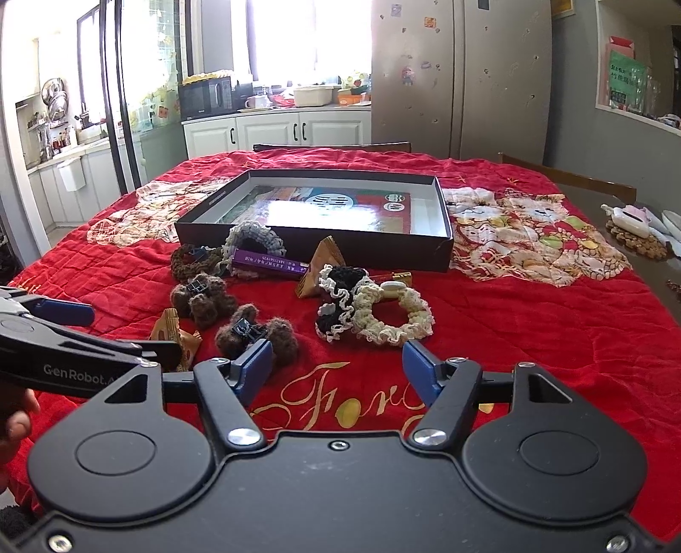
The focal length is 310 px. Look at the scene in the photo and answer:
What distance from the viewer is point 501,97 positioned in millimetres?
1226

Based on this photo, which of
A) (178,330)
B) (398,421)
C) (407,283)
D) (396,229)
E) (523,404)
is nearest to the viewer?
(523,404)

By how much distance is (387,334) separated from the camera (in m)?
0.224

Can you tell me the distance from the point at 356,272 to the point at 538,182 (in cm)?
53.9

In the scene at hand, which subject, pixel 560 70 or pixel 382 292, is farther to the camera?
pixel 560 70

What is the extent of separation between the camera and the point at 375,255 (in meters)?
0.320

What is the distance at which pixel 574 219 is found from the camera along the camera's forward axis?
416mm

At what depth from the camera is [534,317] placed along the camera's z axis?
25.2 cm

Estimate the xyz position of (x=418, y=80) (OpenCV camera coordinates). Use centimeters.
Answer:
(38.0, -88.6, 127.8)

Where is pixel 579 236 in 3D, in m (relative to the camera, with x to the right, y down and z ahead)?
(0.365, -0.047, 0.376)

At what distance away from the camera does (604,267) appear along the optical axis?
0.310m

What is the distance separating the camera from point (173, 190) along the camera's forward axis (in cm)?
59.2

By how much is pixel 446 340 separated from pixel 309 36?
96.93 inches

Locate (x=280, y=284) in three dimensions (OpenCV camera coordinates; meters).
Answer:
(-0.057, 0.016, 0.309)

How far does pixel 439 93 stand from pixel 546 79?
1.945ft

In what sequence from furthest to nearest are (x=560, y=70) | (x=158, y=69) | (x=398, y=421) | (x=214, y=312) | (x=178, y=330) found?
1. (x=158, y=69)
2. (x=560, y=70)
3. (x=214, y=312)
4. (x=178, y=330)
5. (x=398, y=421)

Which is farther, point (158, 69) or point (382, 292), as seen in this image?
point (158, 69)

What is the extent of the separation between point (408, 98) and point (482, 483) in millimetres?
1579

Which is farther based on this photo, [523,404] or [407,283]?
[407,283]

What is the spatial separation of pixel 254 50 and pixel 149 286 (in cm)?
246.6

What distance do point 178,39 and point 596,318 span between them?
111.33 inches

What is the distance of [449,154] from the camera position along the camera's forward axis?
1439 mm

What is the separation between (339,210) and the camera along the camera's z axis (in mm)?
443
